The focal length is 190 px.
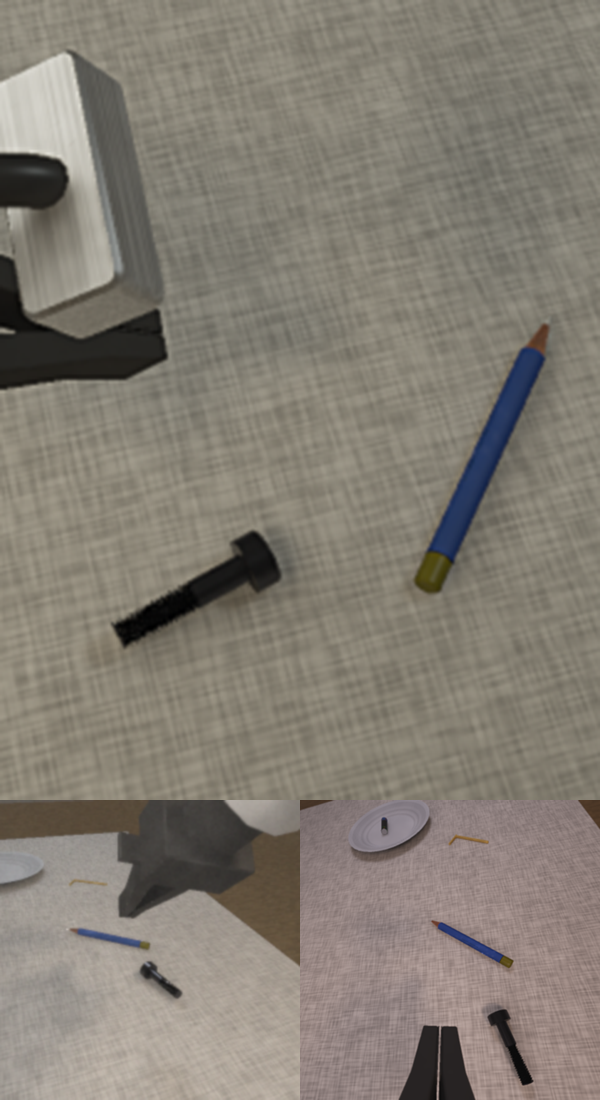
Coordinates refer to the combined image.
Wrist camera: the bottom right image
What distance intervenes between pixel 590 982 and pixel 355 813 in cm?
66.8

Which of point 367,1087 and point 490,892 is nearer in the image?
point 367,1087

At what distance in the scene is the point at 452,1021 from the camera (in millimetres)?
221

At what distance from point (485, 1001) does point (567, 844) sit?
11.58 inches

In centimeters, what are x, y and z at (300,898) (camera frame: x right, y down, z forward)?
(-31.4, -10.8, 38.9)

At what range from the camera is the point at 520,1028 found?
0.673ft

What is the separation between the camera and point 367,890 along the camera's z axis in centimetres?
35.9

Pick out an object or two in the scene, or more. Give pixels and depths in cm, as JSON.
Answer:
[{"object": "hex key", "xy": [467, 839], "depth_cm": 36.9}, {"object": "bolt", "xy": [510, 1044], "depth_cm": 18.5}, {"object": "plate", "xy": [398, 825], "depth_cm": 44.1}, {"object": "marker", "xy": [474, 944], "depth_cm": 25.0}, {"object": "battery", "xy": [384, 826], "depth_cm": 42.5}]

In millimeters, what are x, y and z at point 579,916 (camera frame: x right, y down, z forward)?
(171, -44, 252)

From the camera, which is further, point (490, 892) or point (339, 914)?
point (339, 914)

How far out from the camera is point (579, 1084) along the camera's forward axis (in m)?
0.18

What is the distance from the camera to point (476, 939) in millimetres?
265

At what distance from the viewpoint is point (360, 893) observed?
1.179ft

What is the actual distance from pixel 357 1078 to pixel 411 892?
0.914 feet

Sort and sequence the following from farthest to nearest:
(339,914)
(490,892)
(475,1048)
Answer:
(339,914) > (490,892) > (475,1048)

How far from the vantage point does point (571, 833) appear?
326 millimetres

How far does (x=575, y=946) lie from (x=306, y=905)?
0.47m

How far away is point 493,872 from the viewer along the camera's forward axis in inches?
12.53
